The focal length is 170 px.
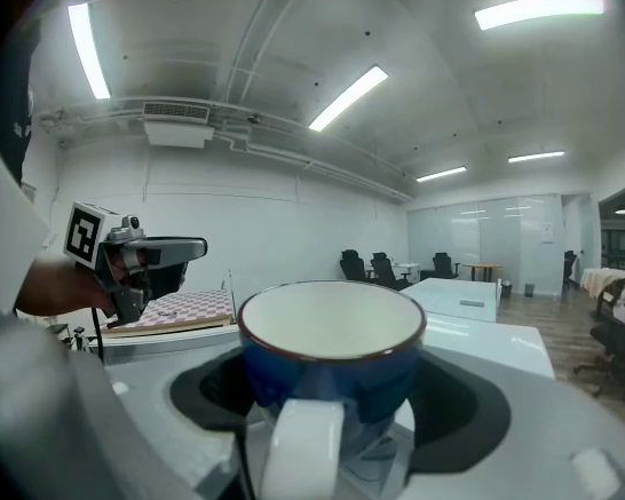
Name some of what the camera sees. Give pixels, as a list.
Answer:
- cup (332, 340)

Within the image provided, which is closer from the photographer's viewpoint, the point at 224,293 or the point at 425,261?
the point at 224,293

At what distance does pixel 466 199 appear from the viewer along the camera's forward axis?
3877mm

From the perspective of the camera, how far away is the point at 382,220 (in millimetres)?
5180

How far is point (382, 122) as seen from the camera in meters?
3.165

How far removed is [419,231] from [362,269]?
11.491 feet

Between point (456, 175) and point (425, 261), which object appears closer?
point (456, 175)

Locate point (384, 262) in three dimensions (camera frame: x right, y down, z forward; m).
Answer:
(1.620, 0.280, 3.696)

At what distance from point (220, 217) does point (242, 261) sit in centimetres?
86.3

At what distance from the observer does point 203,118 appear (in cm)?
192.9

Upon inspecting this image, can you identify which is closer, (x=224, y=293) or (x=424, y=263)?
(x=224, y=293)

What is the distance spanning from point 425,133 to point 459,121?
866 mm

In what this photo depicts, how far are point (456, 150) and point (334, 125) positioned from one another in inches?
134.01

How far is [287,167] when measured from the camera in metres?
3.586

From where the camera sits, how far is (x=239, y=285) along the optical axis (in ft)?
9.976

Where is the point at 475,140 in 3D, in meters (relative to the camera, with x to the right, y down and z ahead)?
(3.944, -2.845, 2.795)

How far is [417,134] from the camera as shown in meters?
3.347

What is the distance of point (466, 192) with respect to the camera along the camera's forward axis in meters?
3.857
